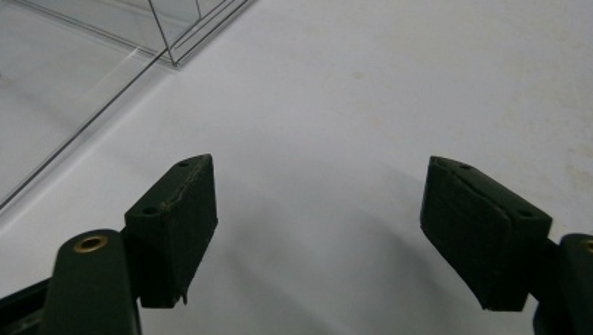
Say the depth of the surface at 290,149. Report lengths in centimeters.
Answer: 13.7 cm.
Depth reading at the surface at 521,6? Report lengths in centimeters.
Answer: 19.7 cm.
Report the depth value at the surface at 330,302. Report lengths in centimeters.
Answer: 10.4 cm.
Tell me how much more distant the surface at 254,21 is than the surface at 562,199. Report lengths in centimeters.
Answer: 6.4 cm.
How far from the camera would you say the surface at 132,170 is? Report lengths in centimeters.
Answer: 13.2 cm.
